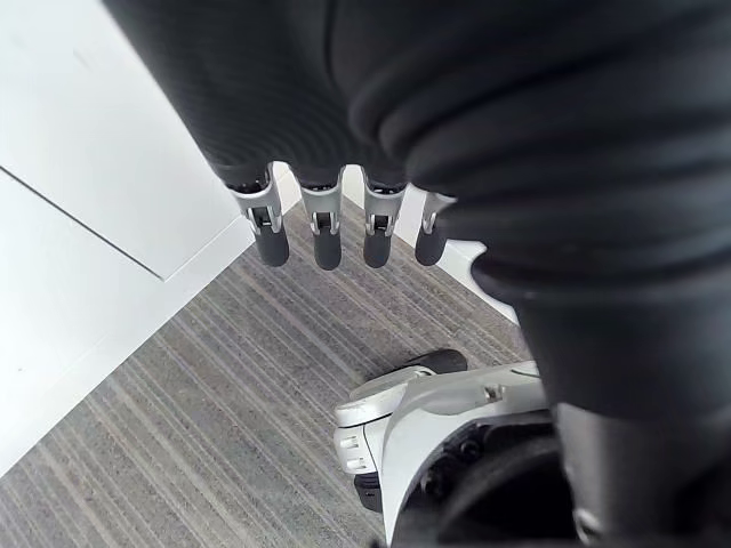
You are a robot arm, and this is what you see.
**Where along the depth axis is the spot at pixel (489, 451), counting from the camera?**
113 millimeters

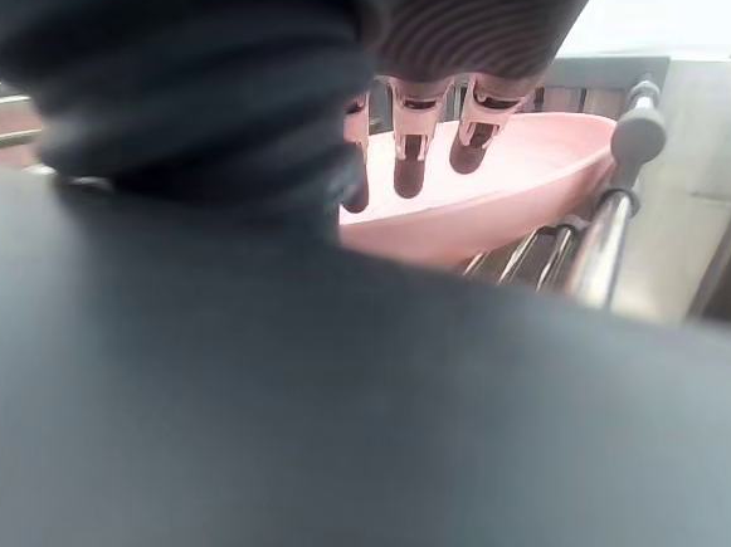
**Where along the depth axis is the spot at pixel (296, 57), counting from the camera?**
49 millimeters

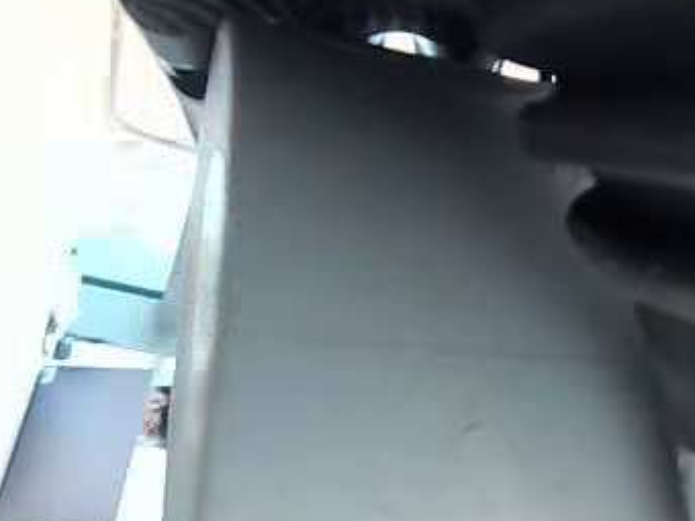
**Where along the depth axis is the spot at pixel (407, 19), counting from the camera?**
80 millimeters

